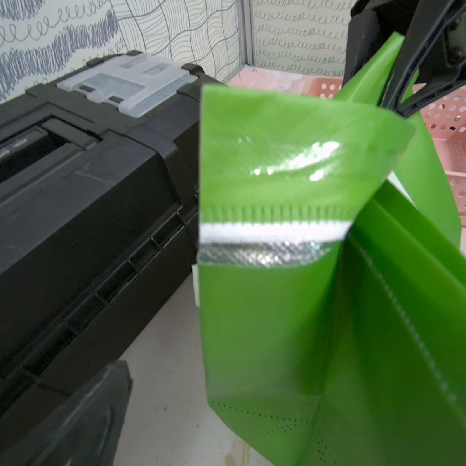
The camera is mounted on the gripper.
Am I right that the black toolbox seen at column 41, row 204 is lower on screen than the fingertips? no
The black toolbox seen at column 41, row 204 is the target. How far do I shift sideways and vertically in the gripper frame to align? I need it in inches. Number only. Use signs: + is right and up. (-5.3, 0.9)
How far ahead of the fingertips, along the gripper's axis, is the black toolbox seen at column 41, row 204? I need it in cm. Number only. 9.3
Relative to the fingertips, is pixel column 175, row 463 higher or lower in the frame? lower
